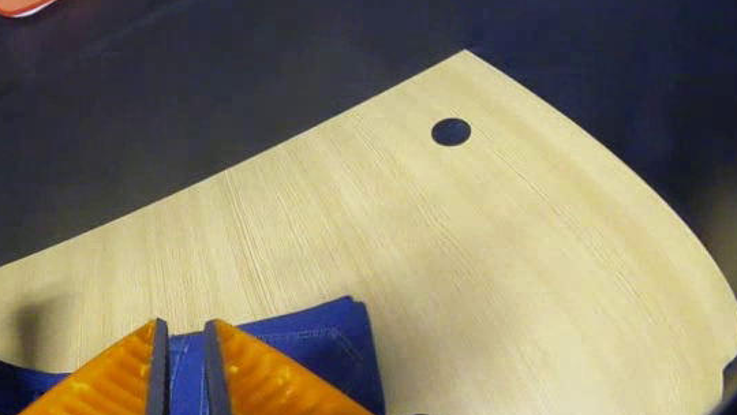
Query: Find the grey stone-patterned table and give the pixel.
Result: grey stone-patterned table not visible
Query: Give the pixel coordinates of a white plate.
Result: white plate not visible
Query: Find a wooden table and give the pixel.
Result: (453, 251)
